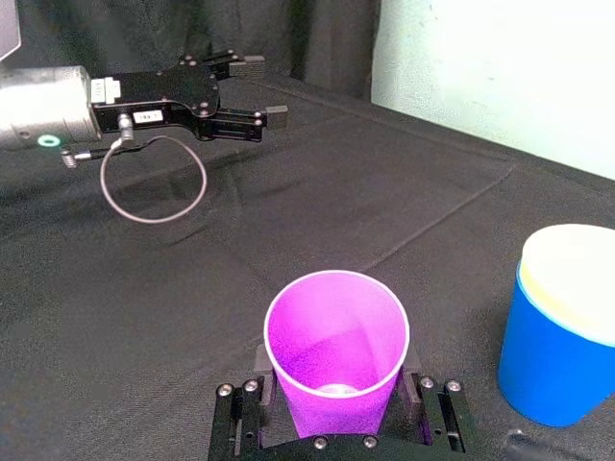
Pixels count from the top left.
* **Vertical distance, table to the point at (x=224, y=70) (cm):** 12.1
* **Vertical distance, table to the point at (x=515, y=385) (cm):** 1.8
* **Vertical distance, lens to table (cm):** 21.0
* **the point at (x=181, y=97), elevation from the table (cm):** 12.0
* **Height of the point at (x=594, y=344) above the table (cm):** 8.0
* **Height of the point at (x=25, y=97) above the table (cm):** 13.7
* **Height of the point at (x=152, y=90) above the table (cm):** 12.6
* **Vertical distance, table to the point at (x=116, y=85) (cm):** 13.2
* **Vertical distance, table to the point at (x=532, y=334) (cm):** 6.3
